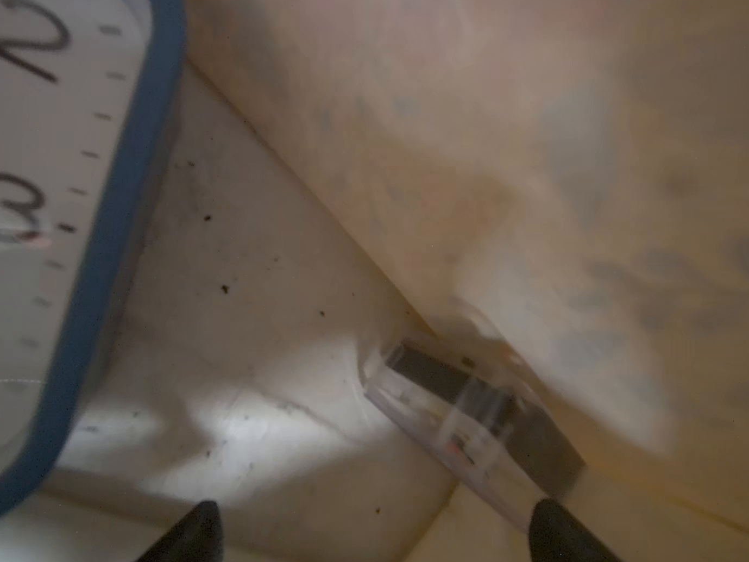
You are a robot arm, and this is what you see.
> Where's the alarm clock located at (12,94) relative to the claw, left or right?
left
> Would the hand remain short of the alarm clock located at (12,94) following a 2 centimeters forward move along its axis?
No.
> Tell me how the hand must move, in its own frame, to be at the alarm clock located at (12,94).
Left 6.1 centimeters, up 9.1 centimeters, forward 0.8 centimeters.
